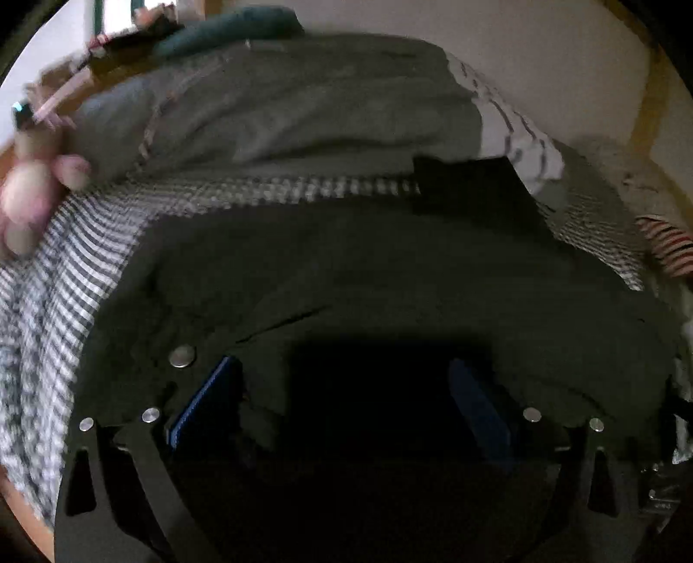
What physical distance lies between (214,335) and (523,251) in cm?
22.7

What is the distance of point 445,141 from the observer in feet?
0.933

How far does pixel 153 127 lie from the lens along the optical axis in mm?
282

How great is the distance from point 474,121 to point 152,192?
455mm

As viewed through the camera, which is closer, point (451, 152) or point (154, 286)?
point (154, 286)

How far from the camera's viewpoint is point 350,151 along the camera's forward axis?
0.292m

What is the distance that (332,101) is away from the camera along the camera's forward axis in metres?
0.286

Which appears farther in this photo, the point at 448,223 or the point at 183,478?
the point at 448,223

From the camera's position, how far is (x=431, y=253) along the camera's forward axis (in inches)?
6.76

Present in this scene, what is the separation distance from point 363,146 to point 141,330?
29.7 centimetres

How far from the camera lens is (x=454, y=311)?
15.0 centimetres

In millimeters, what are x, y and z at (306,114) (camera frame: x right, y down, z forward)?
(-47, -219, 286)

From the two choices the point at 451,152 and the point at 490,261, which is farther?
the point at 451,152

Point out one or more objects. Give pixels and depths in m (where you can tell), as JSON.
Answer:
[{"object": "large dark green garment", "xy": [368, 269], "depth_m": 0.164}, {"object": "checked bed sheet", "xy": [65, 269]}, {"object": "grey duvet", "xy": [303, 108], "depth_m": 0.286}, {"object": "pink plush toy", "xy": [30, 195]}, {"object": "white striped cloth", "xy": [520, 139], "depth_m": 0.276}]

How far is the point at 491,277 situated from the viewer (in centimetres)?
16.3

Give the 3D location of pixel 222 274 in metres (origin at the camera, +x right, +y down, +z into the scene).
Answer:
(-0.081, -0.008, 0.164)

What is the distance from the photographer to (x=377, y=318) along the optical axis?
0.146 m

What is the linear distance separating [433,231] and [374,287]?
66 mm
